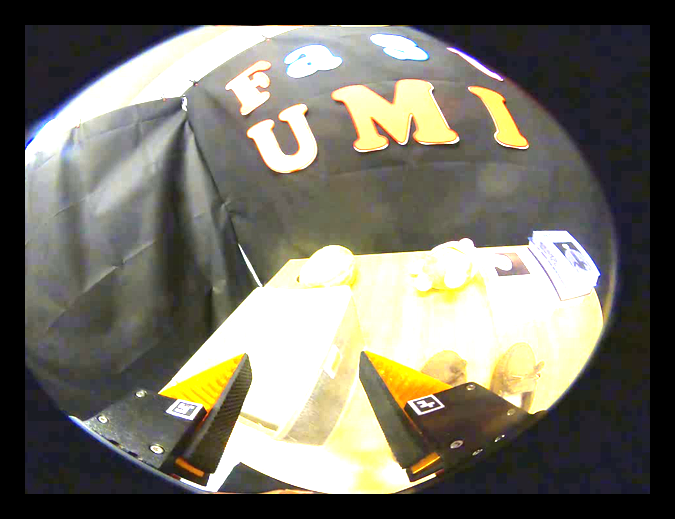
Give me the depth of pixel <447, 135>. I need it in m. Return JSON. {"result_m": 0.509}
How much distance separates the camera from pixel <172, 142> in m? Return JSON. {"result_m": 0.655}
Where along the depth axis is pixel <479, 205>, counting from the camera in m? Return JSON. {"result_m": 0.601}
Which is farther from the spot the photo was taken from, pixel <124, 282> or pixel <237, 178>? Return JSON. {"result": "pixel <237, 178>"}
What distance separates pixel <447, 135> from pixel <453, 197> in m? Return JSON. {"result_m": 0.247}
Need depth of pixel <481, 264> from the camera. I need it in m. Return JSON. {"result_m": 0.410}
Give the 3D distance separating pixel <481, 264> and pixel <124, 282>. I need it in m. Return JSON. {"result_m": 1.153}
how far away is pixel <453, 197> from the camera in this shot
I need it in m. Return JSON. {"result_m": 0.627}
